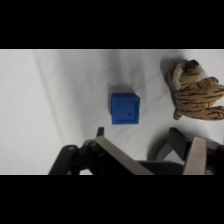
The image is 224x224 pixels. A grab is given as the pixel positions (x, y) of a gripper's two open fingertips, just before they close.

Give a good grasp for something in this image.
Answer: [[106, 107], [141, 106]]

